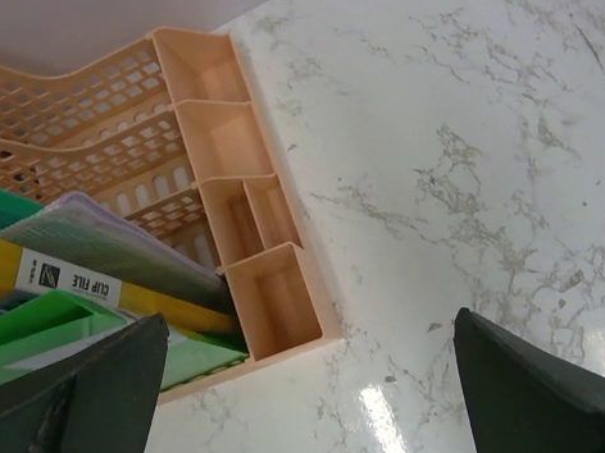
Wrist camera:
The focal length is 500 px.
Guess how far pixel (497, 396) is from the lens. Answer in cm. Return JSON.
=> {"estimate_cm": 11.0}
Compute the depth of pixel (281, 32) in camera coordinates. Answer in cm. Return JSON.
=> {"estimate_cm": 55.6}
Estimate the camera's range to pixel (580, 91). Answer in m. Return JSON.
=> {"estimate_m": 0.465}
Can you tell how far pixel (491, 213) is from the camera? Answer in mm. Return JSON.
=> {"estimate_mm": 462}
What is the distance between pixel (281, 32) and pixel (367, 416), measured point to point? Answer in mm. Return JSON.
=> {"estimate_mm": 406}
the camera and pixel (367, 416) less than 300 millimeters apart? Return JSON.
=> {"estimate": false}
